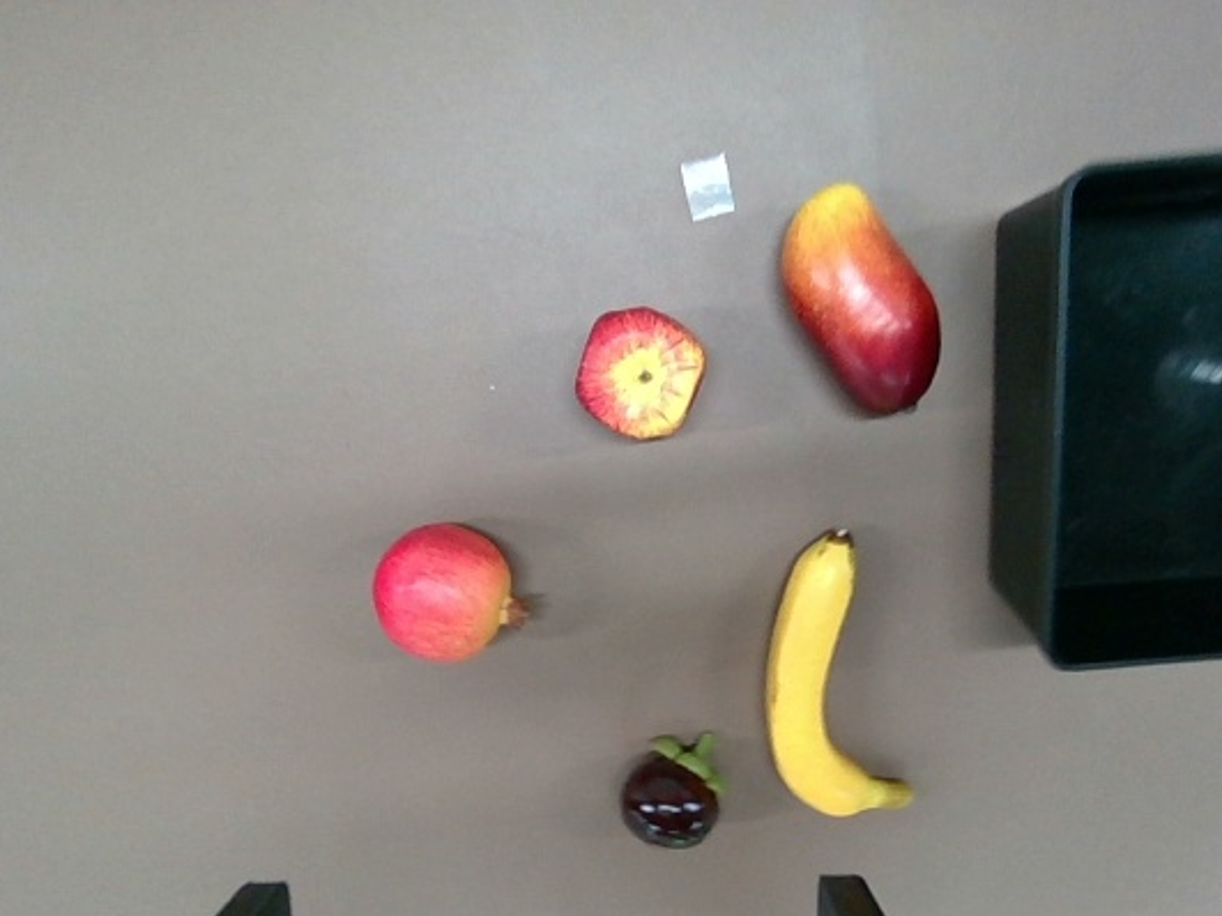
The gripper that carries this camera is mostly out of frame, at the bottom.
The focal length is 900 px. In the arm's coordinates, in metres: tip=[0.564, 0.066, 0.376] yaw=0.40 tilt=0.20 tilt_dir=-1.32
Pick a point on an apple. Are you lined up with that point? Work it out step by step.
Apple: pixel (638, 376)
Going straight down, the gripper lands at: (617, 487)
Error right in the picture ≈ 0.014 m
Error up in the picture ≈ 0.069 m
Picture right, in the arm's axes = (cos(yaw), sin(yaw)) = (cos(0.40), sin(0.40)) = (0.921, 0.389)
Picture up, in the arm's axes = (-sin(yaw), cos(yaw)) = (-0.389, 0.921)
Move = error right · picture right + error up · picture up = 0.014 · (0.921, 0.389) + 0.069 · (-0.389, 0.921) = (-0.014, 0.069) m
New position = tip + move = (0.564, 0.066) + (-0.014, 0.069) = (0.550, 0.135) m
Length of the move = √((-0.014)² + 0.069²) = 0.070 m
Lined up (within 0.02 m)? 0.070 ≥ 0.02, so no
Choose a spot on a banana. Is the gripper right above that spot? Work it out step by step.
Banana: pixel (815, 677)
Going straight down, the gripper lands at: (617, 487)
Error right in the picture ≈ 0.115 m
Error up in the picture ≈ -0.109 m
Picture right, in the arm's axes = (cos(yaw), sin(yaw)) = (cos(0.40), sin(0.40)) = (0.921, 0.389)
Picture up, in the arm's axes = (-sin(yaw), cos(yaw)) = (-0.389, 0.921)
Move = error right · picture right + error up · picture up = 0.115 · (0.921, 0.389) + (-0.109) · (-0.389, 0.921) = (0.148, -0.056) m
New position = tip + move = (0.564, 0.066) + (0.148, -0.056) = (0.712, 0.010) m
Length of the move = √(0.148² + (-0.056)²) = 0.158 m
Lined up (within 0.02 m)? 0.158 ≥ 0.02, so no
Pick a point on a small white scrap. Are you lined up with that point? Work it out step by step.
Small white scrap: pixel (707, 187)
Going straight down, the gripper lands at: (617, 487)
Error right in the picture ≈ 0.052 m
Error up in the picture ≈ 0.165 m
Picture right, in the arm's axes = (cos(yaw), sin(yaw)) = (cos(0.40), sin(0.40)) = (0.921, 0.389)
Picture up, in the arm's axes = (-sin(yaw), cos(yaw)) = (-0.389, 0.921)
Move = error right · picture right + error up · picture up = 0.052 · (0.921, 0.389) + 0.165 · (-0.389, 0.921) = (-0.016, 0.172) m
New position = tip + move = (0.564, 0.066) + (-0.016, 0.172) = (0.548, 0.238) m
Length of the move = √((-0.016)² + 0.172²) = 0.173 m
Lined up (within 0.02 m)? 0.173 ≥ 0.02, so no
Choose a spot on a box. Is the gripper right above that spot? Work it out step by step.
Box: pixel (1025, 403)
Going straight down, the gripper lands at: (617, 487)
Error right in the picture ≈ 0.215 m
Error up in the picture ≈ 0.050 m
Picture right, in the arm's axes = (cos(yaw), sin(yaw)) = (cos(0.40), sin(0.40)) = (0.921, 0.389)
Picture up, in the arm's axes = (-sin(yaw), cos(yaw)) = (-0.389, 0.921)
Move = error right · picture right + error up · picture up = 0.215 · (0.921, 0.389) + 0.050 · (-0.389, 0.921) = (0.179, 0.130) m
New position = tip + move = (0.564, 0.066) + (0.179, 0.130) = (0.743, 0.196) m
Length of the move = √(0.179² + 0.130²) = 0.221 m
Lined up (within 0.02 m)? 0.221 ≥ 0.02, so no
